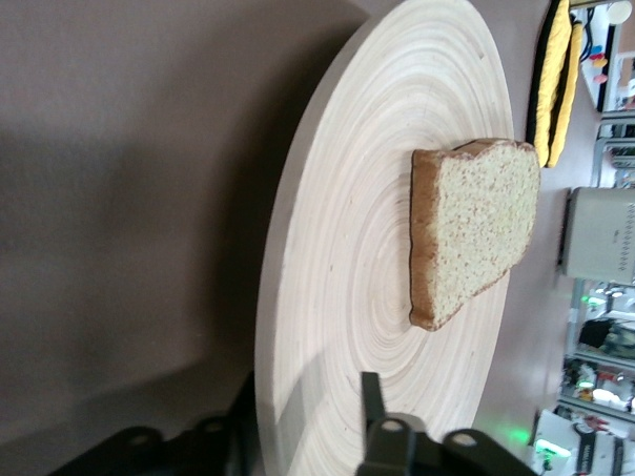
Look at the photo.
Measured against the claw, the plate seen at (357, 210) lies right.
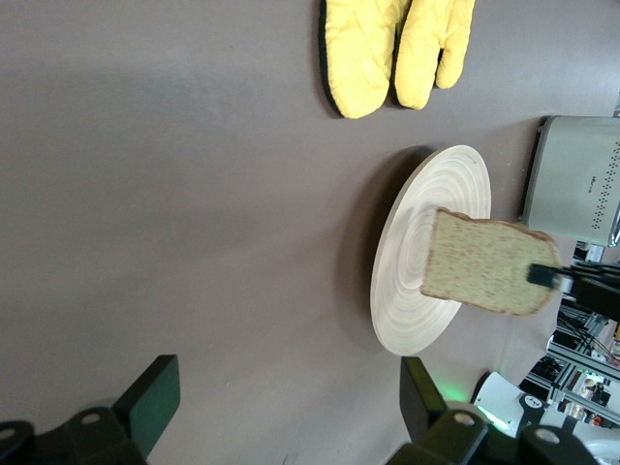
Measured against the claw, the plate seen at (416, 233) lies right.
